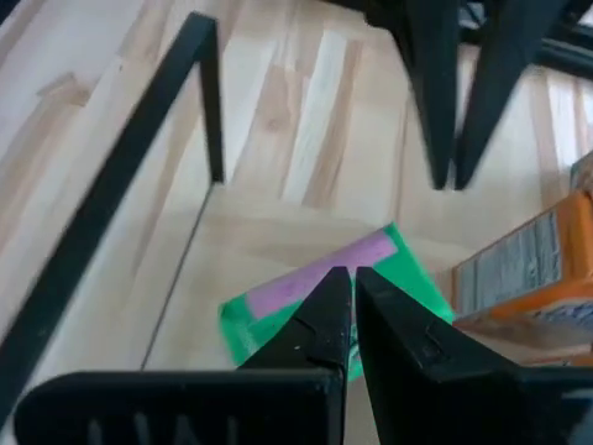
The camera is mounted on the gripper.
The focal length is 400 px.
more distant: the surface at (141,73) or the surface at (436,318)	The surface at (141,73)
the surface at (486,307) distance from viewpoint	8.8 inches
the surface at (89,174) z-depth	12.5 inches
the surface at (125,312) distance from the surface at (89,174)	4.4 inches
